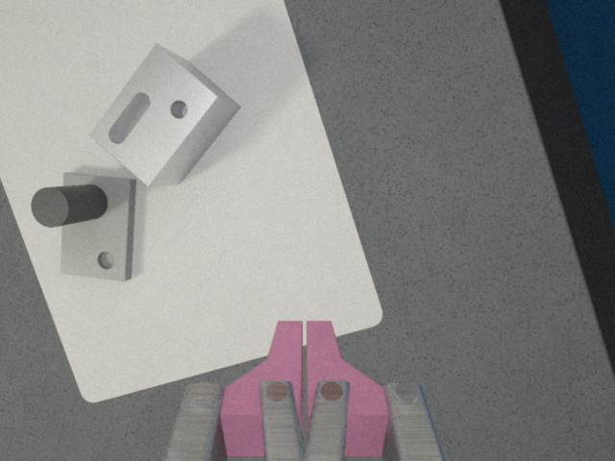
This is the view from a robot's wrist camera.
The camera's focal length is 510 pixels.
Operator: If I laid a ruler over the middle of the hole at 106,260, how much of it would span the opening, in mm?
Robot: About 15 millimeters
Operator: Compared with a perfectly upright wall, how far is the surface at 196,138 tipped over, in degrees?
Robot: About 0°
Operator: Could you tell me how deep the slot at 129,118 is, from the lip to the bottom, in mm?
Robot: About 16 millimeters
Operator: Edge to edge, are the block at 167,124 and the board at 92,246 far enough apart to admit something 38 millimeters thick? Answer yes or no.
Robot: No
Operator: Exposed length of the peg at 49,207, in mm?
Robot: About 53 millimeters
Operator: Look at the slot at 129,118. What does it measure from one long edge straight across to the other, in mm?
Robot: About 13 millimeters
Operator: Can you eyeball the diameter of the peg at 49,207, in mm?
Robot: About 28 millimeters
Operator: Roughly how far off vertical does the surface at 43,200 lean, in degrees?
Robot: About 90°
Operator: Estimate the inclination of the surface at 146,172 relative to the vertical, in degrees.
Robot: About 90°
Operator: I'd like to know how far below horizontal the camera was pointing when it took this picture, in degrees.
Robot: About 80°
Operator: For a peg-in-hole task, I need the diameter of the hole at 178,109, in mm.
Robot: About 12 millimeters
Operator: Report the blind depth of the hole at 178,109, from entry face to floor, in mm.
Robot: About 21 millimeters
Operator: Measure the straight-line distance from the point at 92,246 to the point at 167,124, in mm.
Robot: About 136 millimeters
